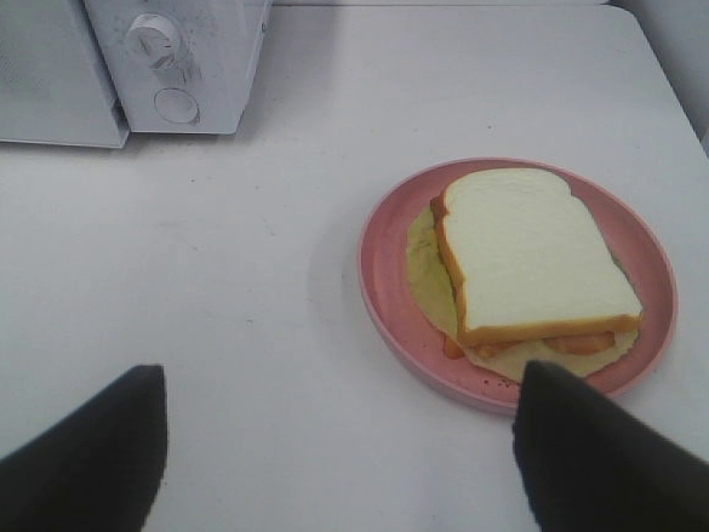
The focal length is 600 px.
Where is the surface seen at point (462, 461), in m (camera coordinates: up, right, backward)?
(-0.114, 0.063, -0.361)

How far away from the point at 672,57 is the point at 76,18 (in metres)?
0.559

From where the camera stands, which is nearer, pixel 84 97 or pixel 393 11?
pixel 84 97

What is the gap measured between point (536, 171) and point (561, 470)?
363 mm

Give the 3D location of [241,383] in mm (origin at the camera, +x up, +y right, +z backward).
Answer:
(-76, -73, -392)

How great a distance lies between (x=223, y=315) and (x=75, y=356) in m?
0.099

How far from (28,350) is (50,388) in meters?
0.036

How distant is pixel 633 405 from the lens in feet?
1.255

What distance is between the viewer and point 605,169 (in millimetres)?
514

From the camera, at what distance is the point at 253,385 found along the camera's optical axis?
390mm

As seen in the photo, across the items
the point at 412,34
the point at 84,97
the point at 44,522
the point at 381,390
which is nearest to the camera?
the point at 44,522

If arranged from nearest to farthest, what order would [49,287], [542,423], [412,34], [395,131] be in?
[542,423] → [49,287] → [395,131] → [412,34]

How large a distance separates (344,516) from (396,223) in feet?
0.684

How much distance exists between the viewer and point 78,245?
0.465 meters

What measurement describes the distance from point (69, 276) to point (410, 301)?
251 millimetres

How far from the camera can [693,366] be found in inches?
15.72

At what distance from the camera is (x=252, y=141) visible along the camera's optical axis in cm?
53.9

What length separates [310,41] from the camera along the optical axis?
63.7 centimetres

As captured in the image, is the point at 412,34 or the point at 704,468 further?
the point at 412,34

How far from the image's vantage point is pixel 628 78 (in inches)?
23.44

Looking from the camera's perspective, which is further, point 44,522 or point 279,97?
point 279,97

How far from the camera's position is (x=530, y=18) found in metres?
0.661

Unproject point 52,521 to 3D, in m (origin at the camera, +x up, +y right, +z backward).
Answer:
(-0.031, -0.037, -0.075)
